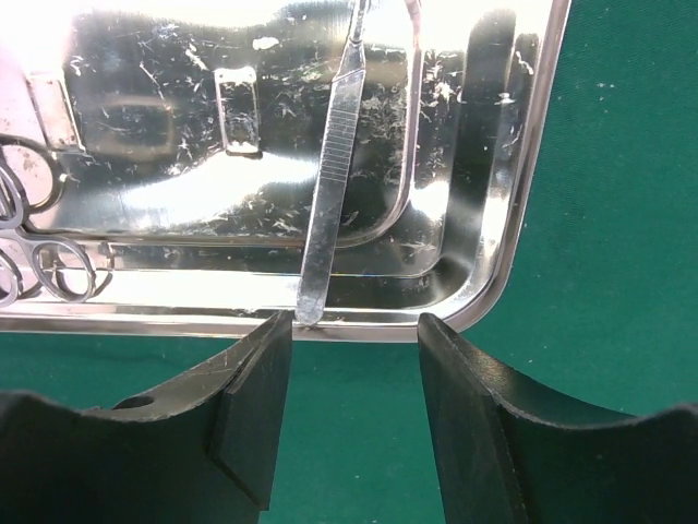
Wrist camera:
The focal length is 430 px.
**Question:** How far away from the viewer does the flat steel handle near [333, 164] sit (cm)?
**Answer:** 14.4 centimeters.

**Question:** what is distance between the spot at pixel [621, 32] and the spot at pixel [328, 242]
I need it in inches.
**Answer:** 4.4 inches.

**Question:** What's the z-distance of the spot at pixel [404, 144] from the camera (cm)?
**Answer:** 14.1 centimeters.

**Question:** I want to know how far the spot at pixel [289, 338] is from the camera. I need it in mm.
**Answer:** 144 millimeters.

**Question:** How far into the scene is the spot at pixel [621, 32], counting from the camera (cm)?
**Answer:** 12.4 centimeters.

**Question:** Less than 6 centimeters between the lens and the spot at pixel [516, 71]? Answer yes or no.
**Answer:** No.

